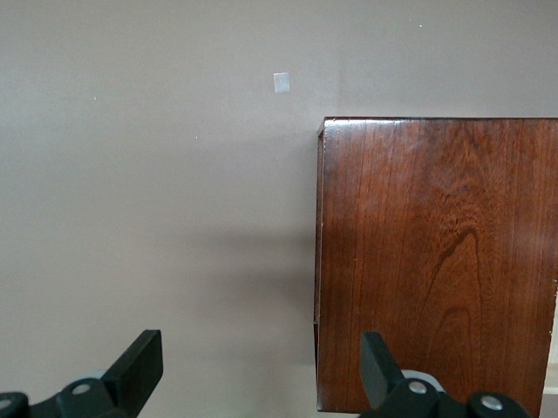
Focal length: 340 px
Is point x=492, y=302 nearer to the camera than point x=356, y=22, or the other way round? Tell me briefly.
Point x=492, y=302, I think.
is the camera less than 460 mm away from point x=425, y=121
Yes.
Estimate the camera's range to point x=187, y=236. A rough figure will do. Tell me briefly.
I'd estimate 595 mm.
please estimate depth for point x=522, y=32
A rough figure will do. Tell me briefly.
I'd estimate 511 mm.
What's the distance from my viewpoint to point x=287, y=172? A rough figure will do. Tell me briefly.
About 568 mm from the camera.
